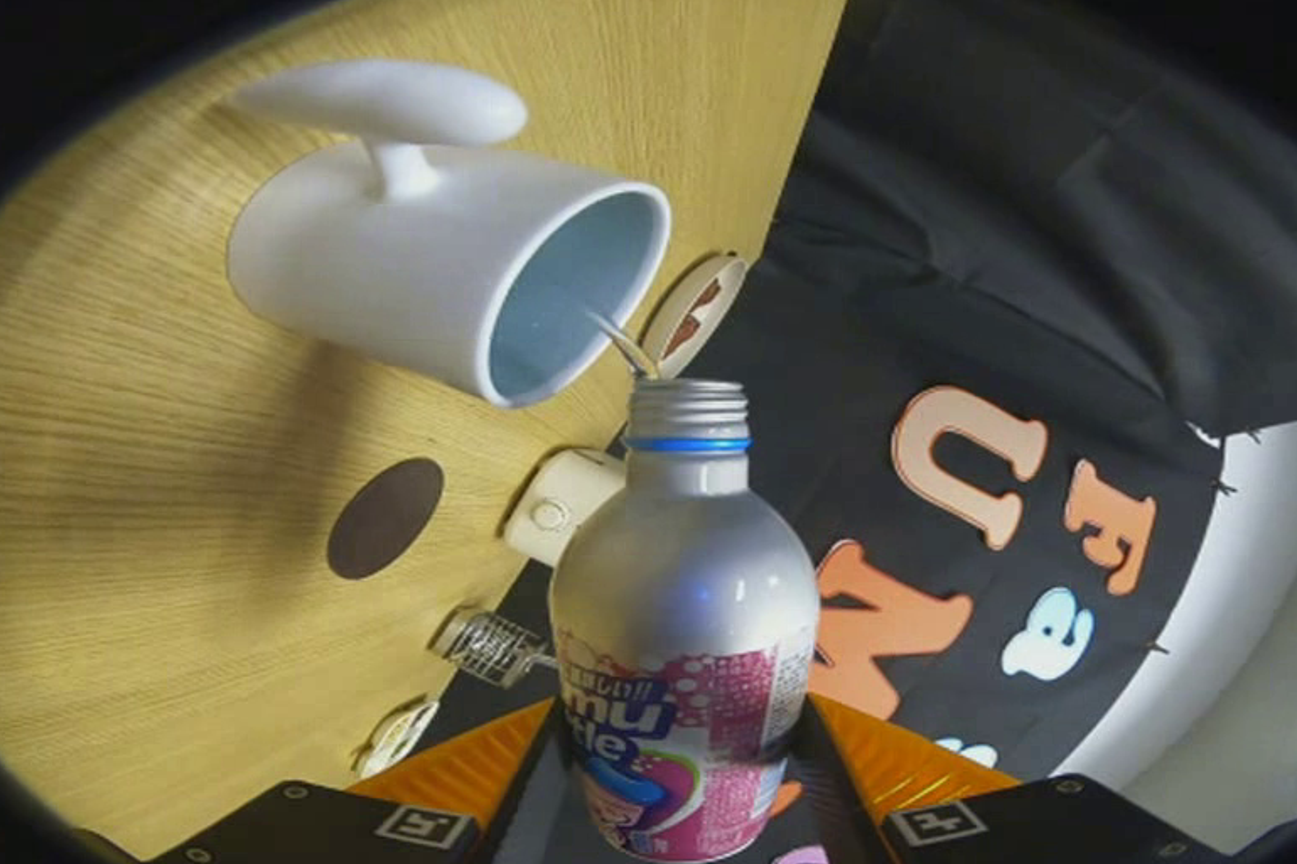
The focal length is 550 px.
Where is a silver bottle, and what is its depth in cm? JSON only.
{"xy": [683, 589], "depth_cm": 10.6}
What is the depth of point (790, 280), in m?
0.725
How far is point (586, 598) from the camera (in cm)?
11.3
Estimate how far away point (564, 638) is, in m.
0.120
